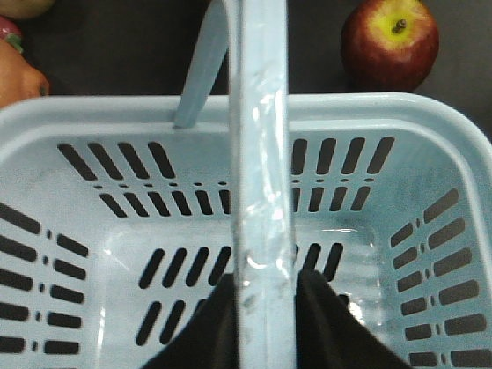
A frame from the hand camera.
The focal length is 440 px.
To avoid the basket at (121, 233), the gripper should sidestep right.
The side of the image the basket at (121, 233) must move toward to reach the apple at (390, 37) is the right.
